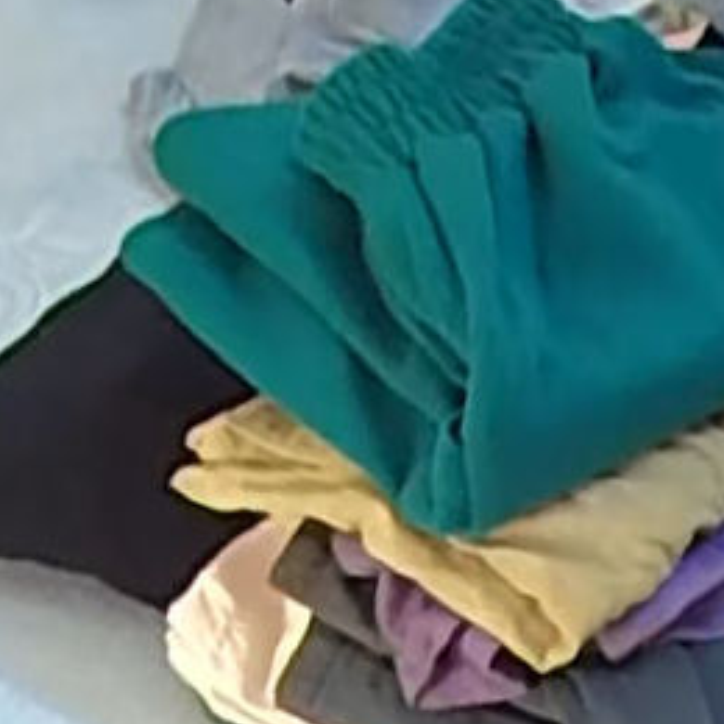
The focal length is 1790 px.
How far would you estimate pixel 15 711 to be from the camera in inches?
23.92

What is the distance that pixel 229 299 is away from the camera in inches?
21.01

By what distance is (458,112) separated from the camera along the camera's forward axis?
20.37 inches

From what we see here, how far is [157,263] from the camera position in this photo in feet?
1.808

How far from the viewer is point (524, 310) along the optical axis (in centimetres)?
47.0

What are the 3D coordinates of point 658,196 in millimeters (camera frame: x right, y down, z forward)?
(85, -48, 514)

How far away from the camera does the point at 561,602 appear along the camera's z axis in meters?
0.465

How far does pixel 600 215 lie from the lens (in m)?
0.502

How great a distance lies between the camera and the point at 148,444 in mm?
619

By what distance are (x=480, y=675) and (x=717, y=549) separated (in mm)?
75

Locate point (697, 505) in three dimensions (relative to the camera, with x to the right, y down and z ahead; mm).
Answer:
(92, 39, 485)

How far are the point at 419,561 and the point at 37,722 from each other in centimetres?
17.8

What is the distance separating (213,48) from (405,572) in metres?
0.552

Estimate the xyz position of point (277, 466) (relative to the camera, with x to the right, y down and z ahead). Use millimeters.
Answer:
(-25, 31, 530)

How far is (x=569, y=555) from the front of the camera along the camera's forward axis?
47.1 centimetres

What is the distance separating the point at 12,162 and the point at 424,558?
1.782ft

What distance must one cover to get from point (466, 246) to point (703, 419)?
0.083 m
